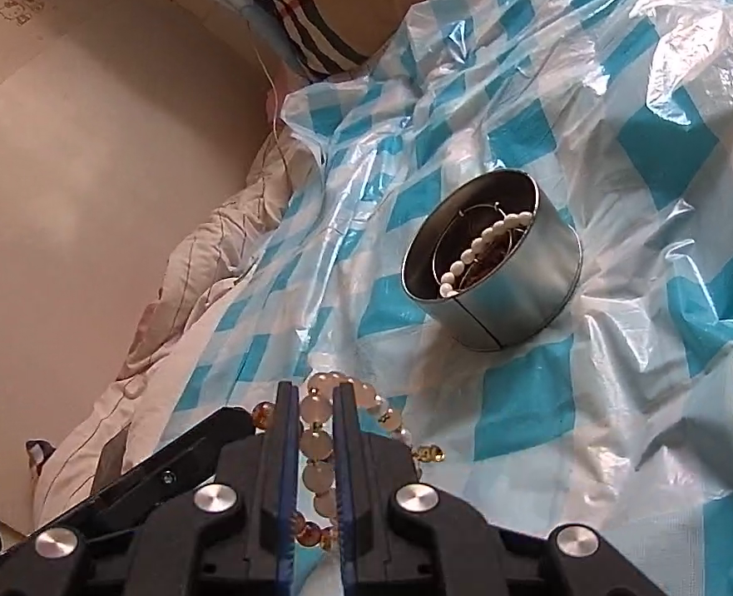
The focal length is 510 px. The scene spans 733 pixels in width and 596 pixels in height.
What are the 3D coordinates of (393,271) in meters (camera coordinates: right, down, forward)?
(0.020, -0.020, 0.393)

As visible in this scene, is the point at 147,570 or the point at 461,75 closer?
the point at 147,570

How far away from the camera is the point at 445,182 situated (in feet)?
1.367

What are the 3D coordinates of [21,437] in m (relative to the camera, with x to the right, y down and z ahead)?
(-0.590, 0.252, 0.719)

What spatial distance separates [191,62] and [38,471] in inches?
43.12

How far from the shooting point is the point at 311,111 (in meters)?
0.889

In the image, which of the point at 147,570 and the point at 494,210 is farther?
the point at 494,210

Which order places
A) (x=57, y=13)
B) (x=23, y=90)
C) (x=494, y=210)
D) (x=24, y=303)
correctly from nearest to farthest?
(x=494, y=210) → (x=24, y=303) → (x=23, y=90) → (x=57, y=13)

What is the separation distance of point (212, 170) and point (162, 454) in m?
1.124

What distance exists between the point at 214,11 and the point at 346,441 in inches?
59.06

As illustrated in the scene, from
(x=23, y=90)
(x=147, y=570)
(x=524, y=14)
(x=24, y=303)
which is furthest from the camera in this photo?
(x=23, y=90)

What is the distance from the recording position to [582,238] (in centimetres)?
27.4

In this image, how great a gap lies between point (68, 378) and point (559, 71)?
2.951 feet

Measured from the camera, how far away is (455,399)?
0.271 m

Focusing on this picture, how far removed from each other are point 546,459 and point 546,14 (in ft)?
1.641

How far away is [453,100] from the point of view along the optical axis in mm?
541

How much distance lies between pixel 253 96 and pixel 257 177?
14.93 inches

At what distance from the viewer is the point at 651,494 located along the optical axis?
140mm

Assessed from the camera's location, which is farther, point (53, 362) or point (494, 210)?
point (53, 362)

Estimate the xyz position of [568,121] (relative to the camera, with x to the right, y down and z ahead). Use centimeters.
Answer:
(14.3, -12.0, 32.3)

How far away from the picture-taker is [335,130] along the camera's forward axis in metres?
0.837

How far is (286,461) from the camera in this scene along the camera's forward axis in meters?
0.094

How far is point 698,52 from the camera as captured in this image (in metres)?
0.215
